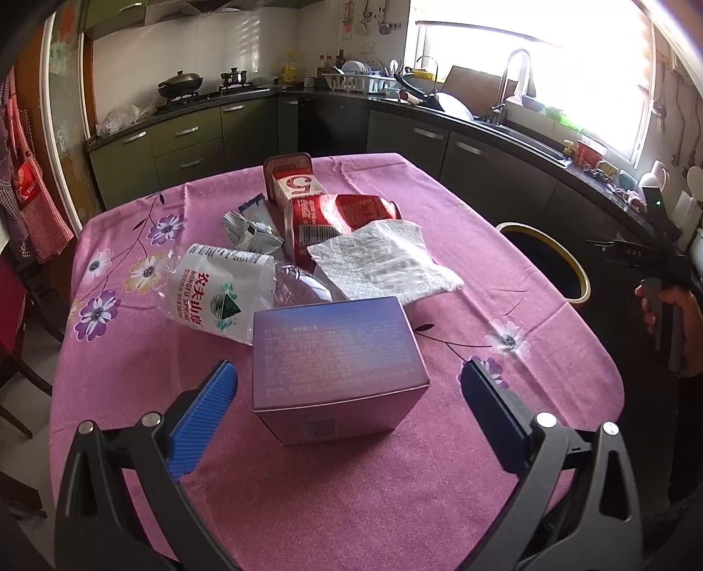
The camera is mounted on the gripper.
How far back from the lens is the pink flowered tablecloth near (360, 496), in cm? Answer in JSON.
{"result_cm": 13.1}
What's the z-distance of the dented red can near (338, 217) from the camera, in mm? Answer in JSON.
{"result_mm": 251}
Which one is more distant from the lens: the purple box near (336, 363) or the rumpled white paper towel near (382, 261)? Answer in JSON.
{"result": "rumpled white paper towel"}
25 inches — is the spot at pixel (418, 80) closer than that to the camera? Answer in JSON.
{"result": false}
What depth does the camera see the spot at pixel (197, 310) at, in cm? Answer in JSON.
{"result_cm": 16.8}
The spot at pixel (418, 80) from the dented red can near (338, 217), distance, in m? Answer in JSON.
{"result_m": 1.552}
